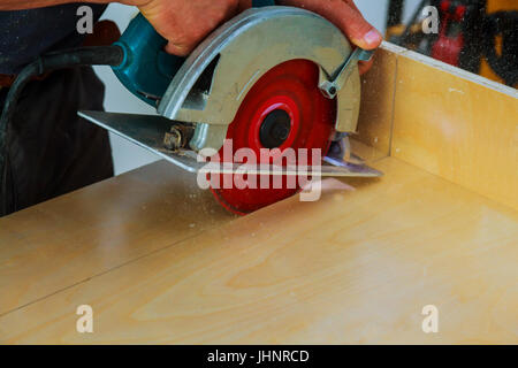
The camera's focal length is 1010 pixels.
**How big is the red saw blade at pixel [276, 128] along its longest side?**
Approximately 18.3 centimetres

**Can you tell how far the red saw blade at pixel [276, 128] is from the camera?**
Approximately 108.5 centimetres

